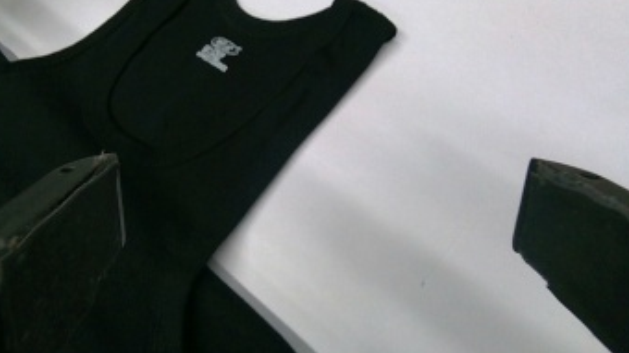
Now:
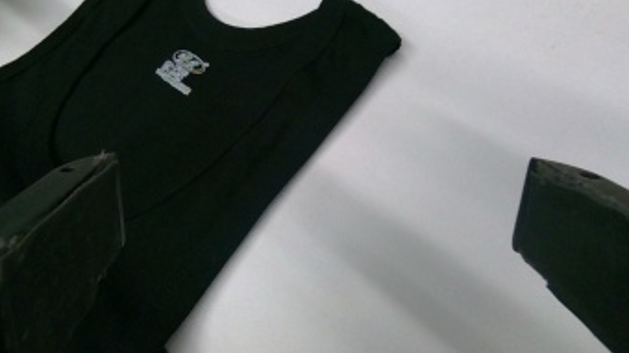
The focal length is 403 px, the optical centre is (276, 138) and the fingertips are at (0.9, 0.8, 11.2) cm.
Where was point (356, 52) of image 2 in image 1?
[361, 39]
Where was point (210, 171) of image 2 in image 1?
[246, 127]
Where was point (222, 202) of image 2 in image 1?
[256, 149]
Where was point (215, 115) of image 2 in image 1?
[248, 86]
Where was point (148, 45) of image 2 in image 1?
[190, 33]
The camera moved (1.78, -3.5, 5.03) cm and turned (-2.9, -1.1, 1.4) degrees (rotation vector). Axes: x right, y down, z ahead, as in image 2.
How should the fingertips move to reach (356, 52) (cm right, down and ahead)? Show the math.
Match in image 1: (361, 39)
Lens distortion: small
Corrected for the turn = (361, 39) rotated by (2.9, 1.1, -1.4) degrees = (368, 14)
Disparity in y = 14 - 52 = -38 px
Pixels from centre = 14 - 138 = -124 px
Depth = (focal length * move down - pixels from centre * move ahead) / disparity = (403 * (-3.5) - (-124) * 5.03) / (-38) = (-1410.5 - (-623.72)) / (-38) = -786.78 / (-38) = 20.7 cm
Right of the camera = (x - centre x) * depth / focal length = (356 - 276) * 20.7 / 403 = 4.1 cm
Down from the camera = (y - centre y) * depth / focal length = (52 - 138) * 20.7 / 403 = -4.4 cm
Offset = (right, down, depth) - fingertips = (4.1, -4.4, 20.7) - (0.9, 0.8, 11.2) = (3.2, -5.2, 9.5) cm
Would the fingertips close on that exact spot? no
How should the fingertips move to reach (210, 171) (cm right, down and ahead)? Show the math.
Match in image 1: (246, 127)
Lens distortion: small
Corrected for the turn = (246, 127) rotated by (2.9, 1.1, -1.4) degrees = (253, 107)
Disparity in y = 107 - 171 = -64 px
Pixels from centre = 107 - 138 = -31 px
Depth = (focal length * move down - pixels from centre * move ahead) / disparity = (403 * (-3.5) - (-31) * 5.03) / (-64) = (-1410.5 - (-155.93)) / (-64) = -1254.57 / (-64) = 19.6 cm
Right of the camera = (x - centre x) * depth / focal length = (210 - 276) * 19.6 / 403 = -3.2 cm
Down from the camera = (y - centre y) * depth / focal length = (171 - 138) * 19.6 / 403 = 1.6 cm
Offset = (right, down, depth) - fingertips = (-3.2, 1.6, 19.6) - (0.9, 0.8, 11.2) = (-4.1, 0.8, 8.4) cm
Would the fingertips close on that exact spot? no
